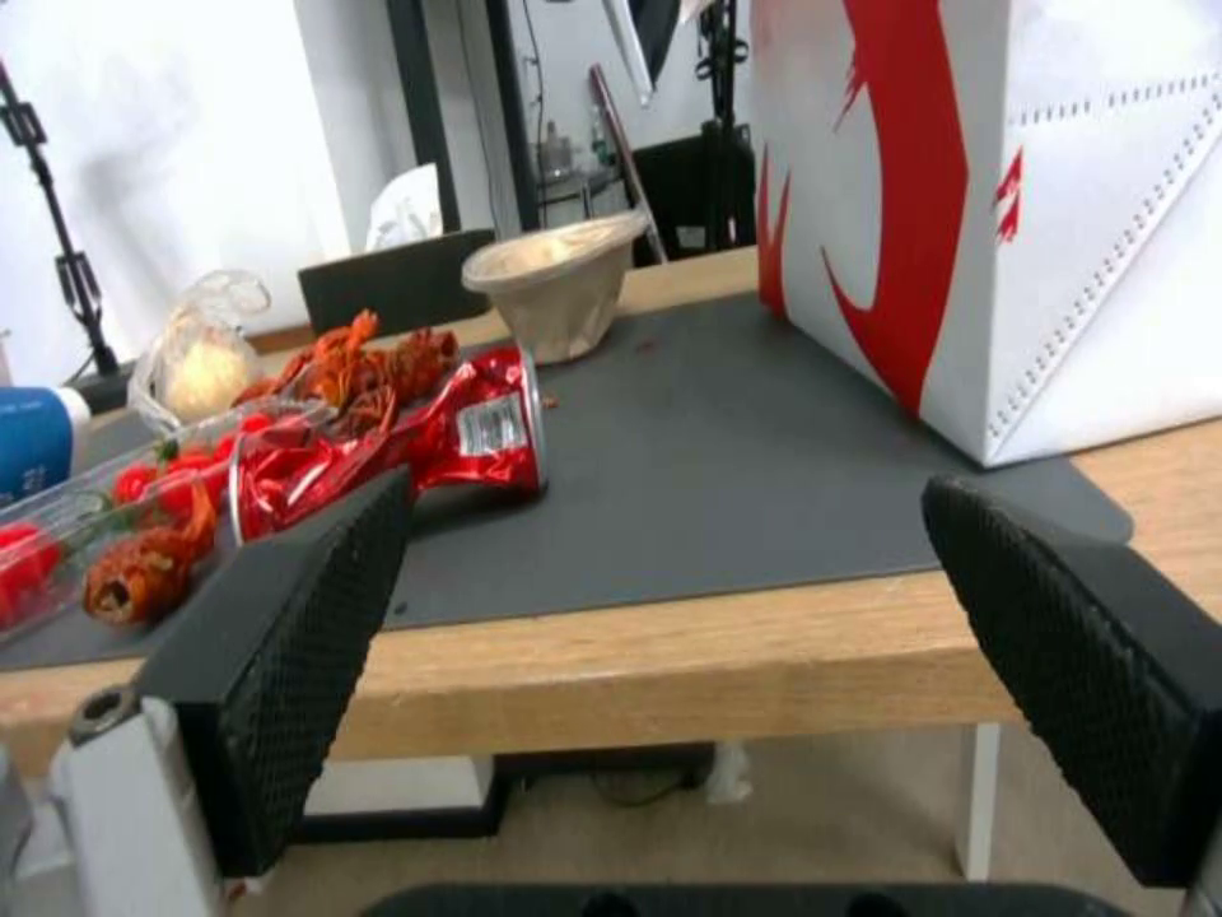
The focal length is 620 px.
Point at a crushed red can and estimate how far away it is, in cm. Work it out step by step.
Pixel: (477, 434)
Edges: (231, 469), (541, 415)
Apparent size = sqrt((541 - 231)^2 + (469 - 415)^2) = 315 px
Actual size: about 13.7 cm
Depth = focal length * actual size / apparent size = 620 * 13.7 / 315 = 27.0 cm
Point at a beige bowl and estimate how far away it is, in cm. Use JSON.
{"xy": [554, 282], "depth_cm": 45.9}
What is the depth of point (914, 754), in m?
1.157
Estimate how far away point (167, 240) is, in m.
0.905
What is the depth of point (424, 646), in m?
0.232
